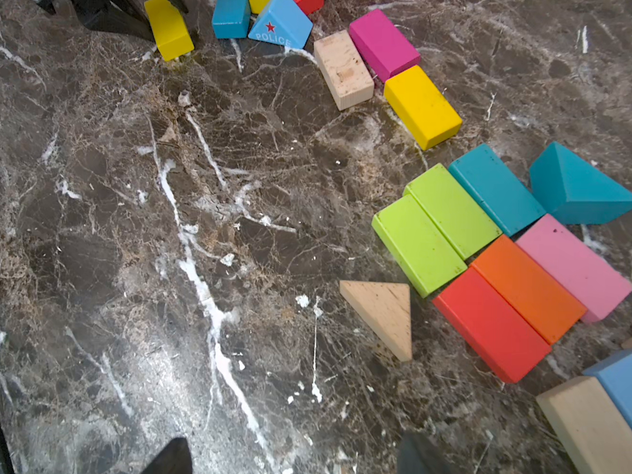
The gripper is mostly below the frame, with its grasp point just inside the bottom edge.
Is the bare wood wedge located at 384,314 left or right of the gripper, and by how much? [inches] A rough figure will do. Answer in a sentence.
Lining my fingers up with the bare wood wedge located at 384,314 takes a sideways move of 2 in right.
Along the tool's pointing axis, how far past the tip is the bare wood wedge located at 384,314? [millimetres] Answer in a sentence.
The approach-axis offset between the TCP and the bare wood wedge located at 384,314 is 92 mm.
